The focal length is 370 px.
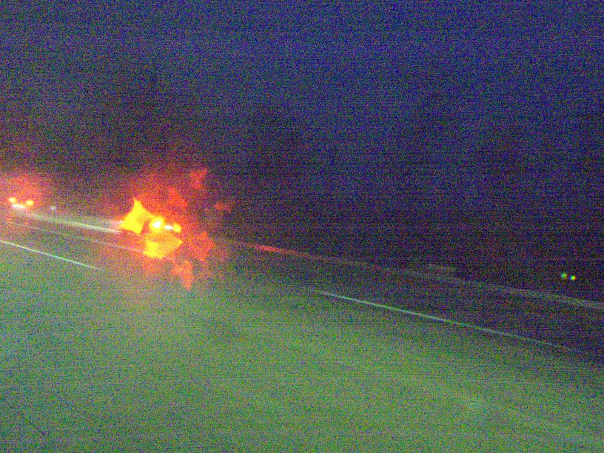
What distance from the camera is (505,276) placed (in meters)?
23.4

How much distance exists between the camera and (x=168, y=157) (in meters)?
47.1

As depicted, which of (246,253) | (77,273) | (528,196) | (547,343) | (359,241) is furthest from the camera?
(359,241)

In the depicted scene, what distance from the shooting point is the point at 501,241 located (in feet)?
78.6

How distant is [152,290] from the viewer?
7.53 metres

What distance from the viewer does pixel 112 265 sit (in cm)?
1014

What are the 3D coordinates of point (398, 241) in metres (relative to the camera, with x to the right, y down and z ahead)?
(11.35, 1.67, 43.21)

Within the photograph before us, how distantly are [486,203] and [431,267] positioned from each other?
5997mm

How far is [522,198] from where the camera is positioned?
4704cm

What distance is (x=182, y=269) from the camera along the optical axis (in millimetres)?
11142

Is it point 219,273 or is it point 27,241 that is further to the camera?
point 27,241

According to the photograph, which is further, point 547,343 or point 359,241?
point 359,241

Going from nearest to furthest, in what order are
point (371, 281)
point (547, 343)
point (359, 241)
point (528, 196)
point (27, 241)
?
point (547, 343), point (27, 241), point (371, 281), point (528, 196), point (359, 241)

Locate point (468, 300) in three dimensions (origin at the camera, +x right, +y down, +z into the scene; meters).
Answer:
(7.21, 3.08, 15.67)

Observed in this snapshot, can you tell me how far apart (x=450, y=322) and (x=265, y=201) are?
3609 cm

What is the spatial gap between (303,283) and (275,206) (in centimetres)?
2559

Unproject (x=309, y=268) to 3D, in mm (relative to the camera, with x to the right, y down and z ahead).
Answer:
(536, 2772, 25218)

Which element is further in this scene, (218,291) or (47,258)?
(47,258)

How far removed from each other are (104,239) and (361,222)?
143 feet

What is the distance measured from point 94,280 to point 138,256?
5.24 m

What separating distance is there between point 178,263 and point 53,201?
49.2m

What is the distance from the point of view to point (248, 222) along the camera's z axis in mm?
39677

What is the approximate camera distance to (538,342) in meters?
7.20
